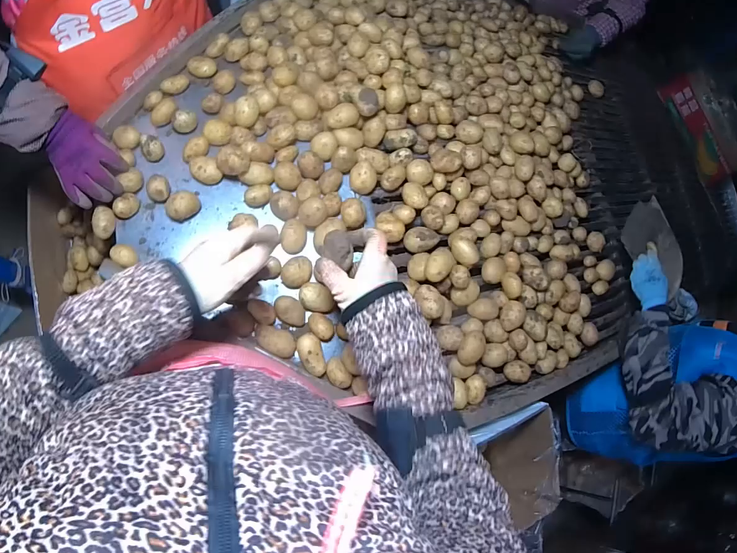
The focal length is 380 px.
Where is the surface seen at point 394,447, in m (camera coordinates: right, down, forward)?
(0.029, 0.163, 0.341)

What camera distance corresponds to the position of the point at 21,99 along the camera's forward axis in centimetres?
29.8

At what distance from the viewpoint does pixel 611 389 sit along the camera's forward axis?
28.34 inches

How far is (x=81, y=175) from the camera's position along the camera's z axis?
1.338ft

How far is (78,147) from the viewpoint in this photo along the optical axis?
15.27 inches

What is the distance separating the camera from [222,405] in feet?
0.712

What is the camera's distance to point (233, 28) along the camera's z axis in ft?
1.982

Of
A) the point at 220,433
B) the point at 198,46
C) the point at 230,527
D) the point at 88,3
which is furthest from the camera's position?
the point at 198,46

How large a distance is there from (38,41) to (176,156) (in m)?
0.330

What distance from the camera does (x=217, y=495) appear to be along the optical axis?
0.156 meters

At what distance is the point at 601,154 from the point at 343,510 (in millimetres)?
1070

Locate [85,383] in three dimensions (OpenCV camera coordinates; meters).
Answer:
(-0.238, 0.091, 0.251)

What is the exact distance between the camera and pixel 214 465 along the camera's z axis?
0.178 metres

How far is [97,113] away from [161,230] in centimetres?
26.5

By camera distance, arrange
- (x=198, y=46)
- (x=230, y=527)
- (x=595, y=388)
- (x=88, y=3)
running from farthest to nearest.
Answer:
(x=595, y=388) > (x=198, y=46) > (x=88, y=3) > (x=230, y=527)

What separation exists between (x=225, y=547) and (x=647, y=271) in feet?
2.668

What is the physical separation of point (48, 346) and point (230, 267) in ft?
0.611

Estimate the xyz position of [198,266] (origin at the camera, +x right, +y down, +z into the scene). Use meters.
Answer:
(-0.157, -0.010, 0.331)

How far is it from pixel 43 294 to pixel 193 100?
1.508 ft

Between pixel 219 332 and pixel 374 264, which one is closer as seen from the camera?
pixel 374 264

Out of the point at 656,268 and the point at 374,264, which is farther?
the point at 656,268

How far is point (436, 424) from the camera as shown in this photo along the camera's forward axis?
14.40 inches
